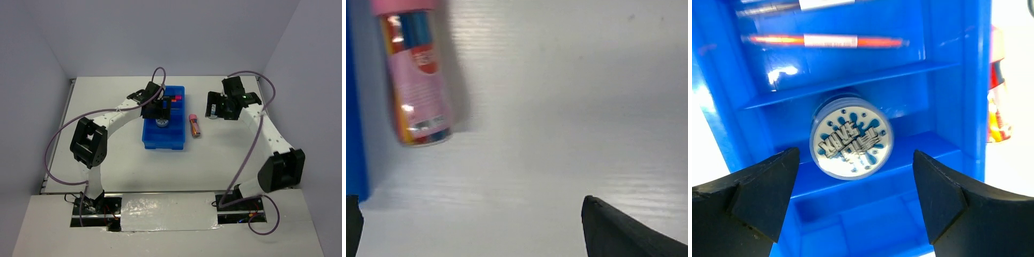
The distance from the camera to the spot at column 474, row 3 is 29 centimeters.
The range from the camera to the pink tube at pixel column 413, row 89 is 26 centimeters.
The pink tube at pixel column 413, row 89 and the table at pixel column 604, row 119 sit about 14 centimeters from each other.
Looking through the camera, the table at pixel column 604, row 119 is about 30 centimeters away.
